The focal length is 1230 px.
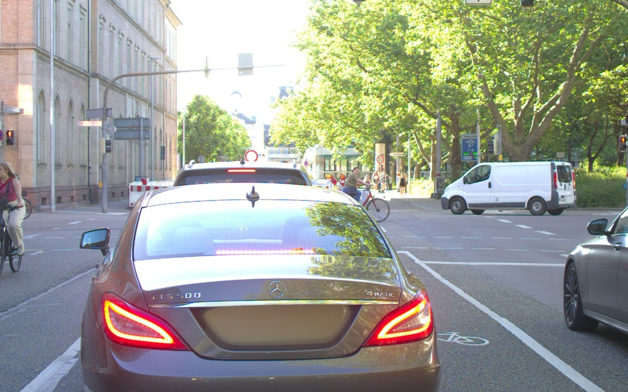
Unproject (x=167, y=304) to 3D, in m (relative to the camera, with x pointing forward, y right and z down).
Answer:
(5.74, -0.68, 0.50)

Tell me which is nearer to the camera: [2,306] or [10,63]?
[2,306]

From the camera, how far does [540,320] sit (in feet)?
42.4

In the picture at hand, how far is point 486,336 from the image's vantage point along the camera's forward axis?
11.6 m

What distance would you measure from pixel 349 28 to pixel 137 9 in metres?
12.9

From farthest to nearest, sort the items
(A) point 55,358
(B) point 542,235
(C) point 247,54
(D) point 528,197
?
(C) point 247,54, (D) point 528,197, (B) point 542,235, (A) point 55,358

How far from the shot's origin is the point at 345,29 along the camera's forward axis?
7027 cm

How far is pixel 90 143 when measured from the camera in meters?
54.0

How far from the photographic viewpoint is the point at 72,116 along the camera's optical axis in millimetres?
49839

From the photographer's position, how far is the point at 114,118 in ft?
195

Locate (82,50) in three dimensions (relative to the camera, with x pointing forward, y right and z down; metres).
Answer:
(52.59, -9.91, -6.21)

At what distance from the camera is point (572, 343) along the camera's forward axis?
11166mm

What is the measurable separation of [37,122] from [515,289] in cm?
3069

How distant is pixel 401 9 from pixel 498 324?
4553 centimetres

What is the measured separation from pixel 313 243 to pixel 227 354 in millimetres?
1244

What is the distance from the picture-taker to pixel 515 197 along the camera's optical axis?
44016 mm

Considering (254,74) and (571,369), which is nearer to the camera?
(571,369)

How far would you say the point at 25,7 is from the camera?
44128mm

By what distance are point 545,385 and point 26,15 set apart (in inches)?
1497

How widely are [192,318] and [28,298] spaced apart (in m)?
9.98

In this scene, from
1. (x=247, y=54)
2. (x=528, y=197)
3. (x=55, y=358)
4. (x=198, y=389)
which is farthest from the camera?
(x=247, y=54)

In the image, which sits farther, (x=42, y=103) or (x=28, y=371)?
(x=42, y=103)

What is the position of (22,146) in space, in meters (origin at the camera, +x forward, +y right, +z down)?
(44.21, -10.50, -1.77)
